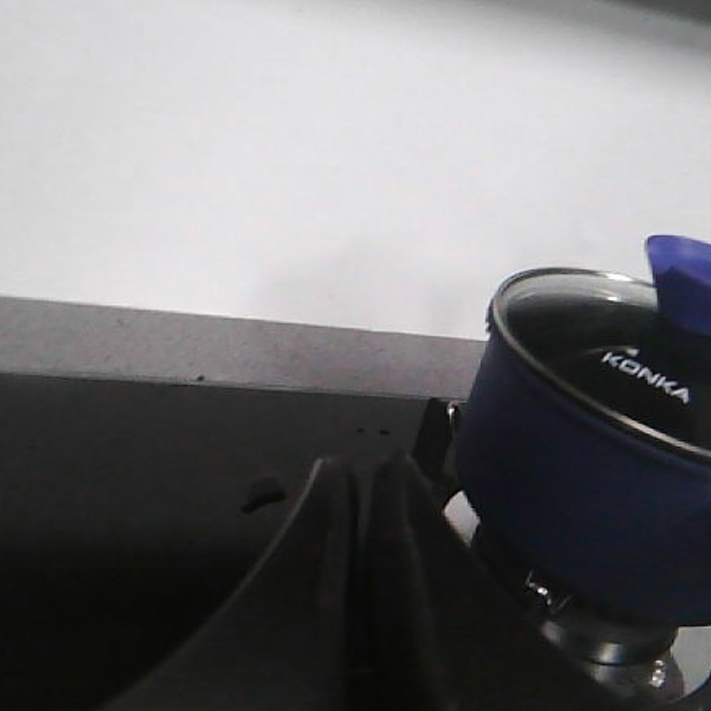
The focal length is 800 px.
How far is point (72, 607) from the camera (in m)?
0.352
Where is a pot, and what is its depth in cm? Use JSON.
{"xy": [653, 450], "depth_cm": 29.3}
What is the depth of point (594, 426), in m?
0.302
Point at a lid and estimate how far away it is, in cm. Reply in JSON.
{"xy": [656, 357], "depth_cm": 32.8}
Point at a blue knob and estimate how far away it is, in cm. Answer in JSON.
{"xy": [708, 289], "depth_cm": 32.6}
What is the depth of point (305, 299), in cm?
61.3
